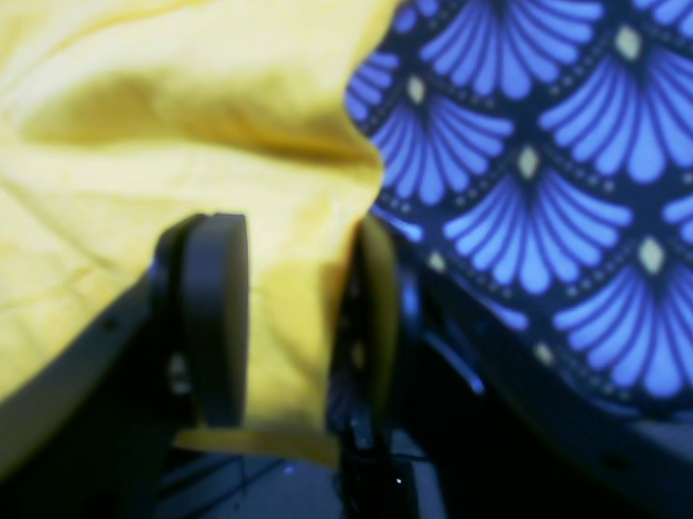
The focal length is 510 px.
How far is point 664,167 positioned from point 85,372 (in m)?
0.105

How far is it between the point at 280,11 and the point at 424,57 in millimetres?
39

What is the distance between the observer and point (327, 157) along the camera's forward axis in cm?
11.7

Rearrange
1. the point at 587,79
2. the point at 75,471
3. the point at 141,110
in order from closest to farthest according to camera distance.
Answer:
the point at 75,471 < the point at 587,79 < the point at 141,110

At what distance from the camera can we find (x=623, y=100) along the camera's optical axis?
103 millimetres

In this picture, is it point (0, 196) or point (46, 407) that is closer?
point (46, 407)

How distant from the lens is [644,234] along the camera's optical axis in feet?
0.330

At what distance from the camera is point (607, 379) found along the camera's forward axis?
101 millimetres

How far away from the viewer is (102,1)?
0.155 m

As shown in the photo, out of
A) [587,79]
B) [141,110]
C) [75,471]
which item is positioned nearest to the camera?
[75,471]

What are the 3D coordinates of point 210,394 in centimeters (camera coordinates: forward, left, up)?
(8.8, 2.4, -2.4)

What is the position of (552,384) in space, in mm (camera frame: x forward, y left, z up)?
(71, -28, -17)

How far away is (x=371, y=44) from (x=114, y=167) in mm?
83

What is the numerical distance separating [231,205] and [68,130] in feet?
0.243

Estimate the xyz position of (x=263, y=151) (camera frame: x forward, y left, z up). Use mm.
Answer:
(121, 20, 26)

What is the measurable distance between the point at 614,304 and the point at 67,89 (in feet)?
0.511

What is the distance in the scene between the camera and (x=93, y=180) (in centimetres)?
15.0

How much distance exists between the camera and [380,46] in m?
0.119

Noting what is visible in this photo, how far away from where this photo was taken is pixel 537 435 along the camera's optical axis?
2.44 inches

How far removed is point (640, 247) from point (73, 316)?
15.0 cm

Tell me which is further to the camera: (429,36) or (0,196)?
(0,196)

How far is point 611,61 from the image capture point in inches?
4.08

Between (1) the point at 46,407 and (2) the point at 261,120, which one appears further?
(2) the point at 261,120
